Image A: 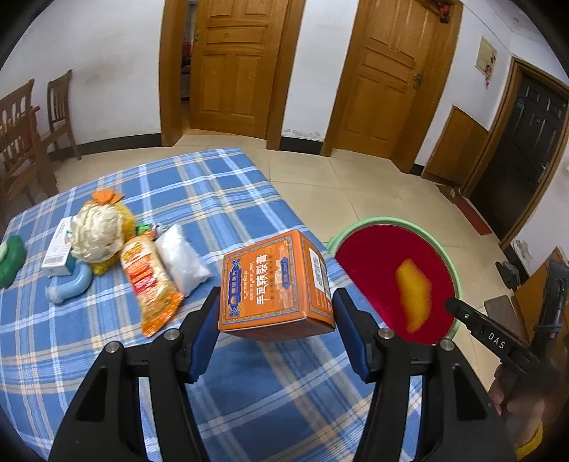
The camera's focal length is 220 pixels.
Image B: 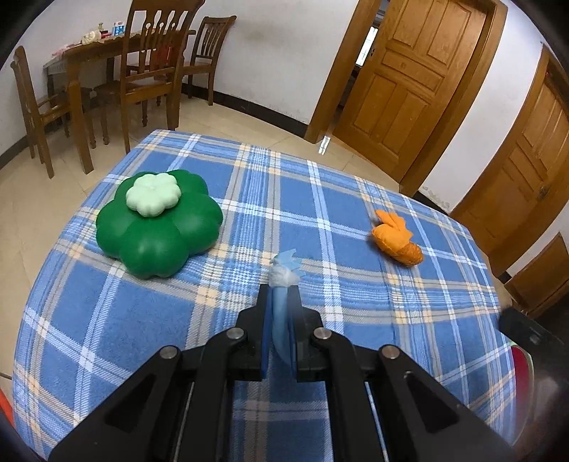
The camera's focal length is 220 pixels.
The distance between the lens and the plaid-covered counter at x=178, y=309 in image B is 0.117 m.
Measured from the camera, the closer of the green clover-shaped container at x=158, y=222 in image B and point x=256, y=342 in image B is point x=256, y=342 in image B.
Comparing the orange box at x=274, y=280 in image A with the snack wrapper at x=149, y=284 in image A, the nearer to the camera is the orange box.
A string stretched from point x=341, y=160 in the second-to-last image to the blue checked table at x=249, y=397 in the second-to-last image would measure 1.897 m.
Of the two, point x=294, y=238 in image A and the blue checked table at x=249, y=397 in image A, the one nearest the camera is point x=294, y=238 in image A.
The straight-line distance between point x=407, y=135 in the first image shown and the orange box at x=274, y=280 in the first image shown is 2.316 m.
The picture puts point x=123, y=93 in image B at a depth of 0.665 m.
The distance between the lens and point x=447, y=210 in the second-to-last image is 1.585 m.
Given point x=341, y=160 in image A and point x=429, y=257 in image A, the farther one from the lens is point x=341, y=160 in image A.
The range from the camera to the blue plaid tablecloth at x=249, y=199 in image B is 0.195 m.
